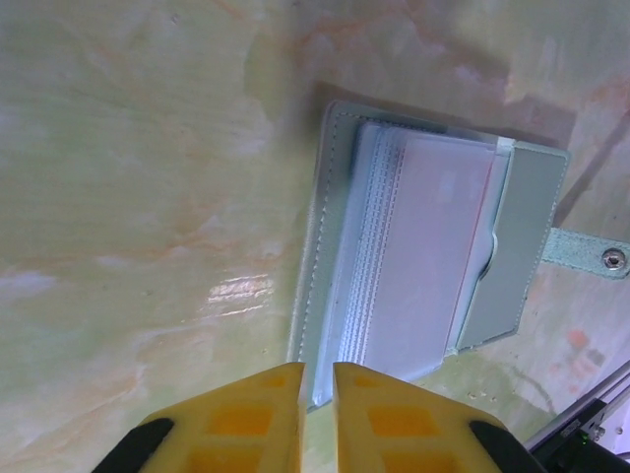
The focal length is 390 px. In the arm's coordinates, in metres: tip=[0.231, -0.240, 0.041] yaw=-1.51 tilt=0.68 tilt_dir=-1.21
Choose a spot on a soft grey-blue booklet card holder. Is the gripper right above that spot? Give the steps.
Soft grey-blue booklet card holder: at (429, 214)
Spot straight below the gripper: (260, 309)
Error right in the picture: about 0.058 m
Error up in the picture: about 0.025 m
Picture right, in the arm's axes = (cos(yaw), sin(yaw)) = (cos(-1.51), sin(-1.51)) = (0.061, -0.998)
Picture up, in the arm's axes = (-sin(yaw), cos(yaw)) = (0.998, 0.061)
Move = error right * picture right + error up * picture up = 0.058 * (0.061, -0.998) + 0.025 * (0.998, 0.061) = (0.028, -0.056) m
Target = tip + move = (0.231, -0.240) + (0.028, -0.056) = (0.259, -0.296) m
Length of the move = sqrt(0.028^2 + (-0.056)^2) = 0.063 m
Lined up (within 0.02 m)? 0.063 >= 0.02, so no
